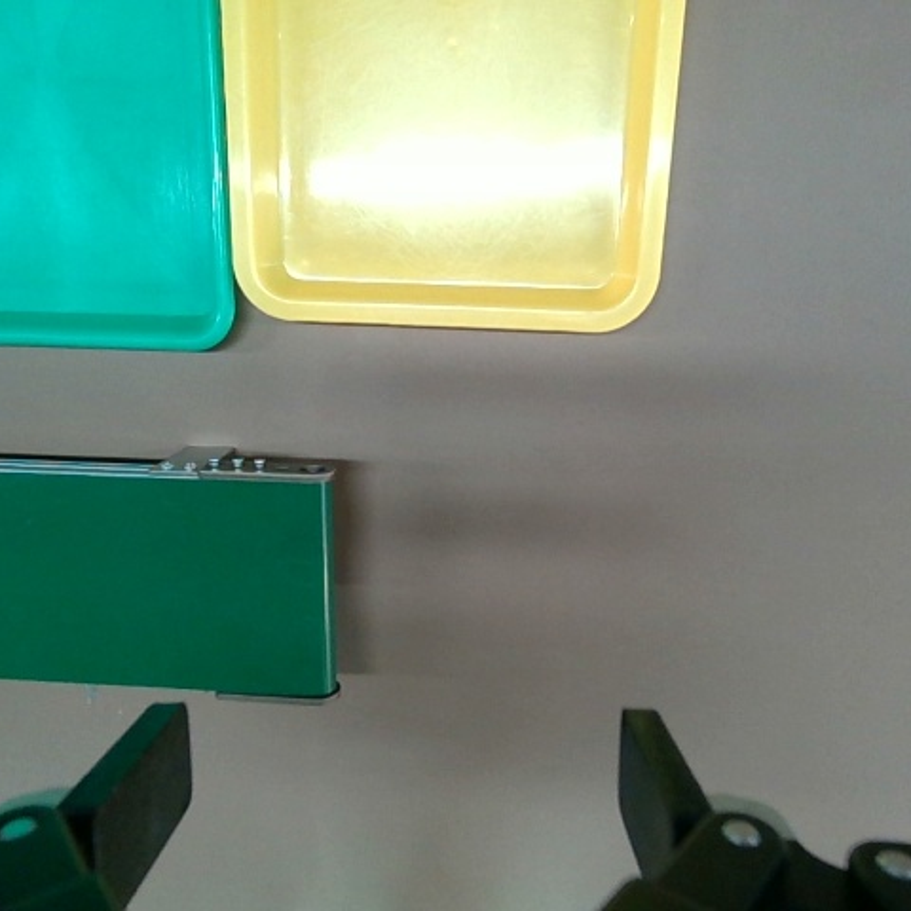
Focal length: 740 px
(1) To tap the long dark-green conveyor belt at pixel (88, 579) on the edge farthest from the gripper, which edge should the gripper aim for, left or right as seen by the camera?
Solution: left
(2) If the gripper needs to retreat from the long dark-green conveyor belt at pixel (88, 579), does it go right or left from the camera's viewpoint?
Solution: right
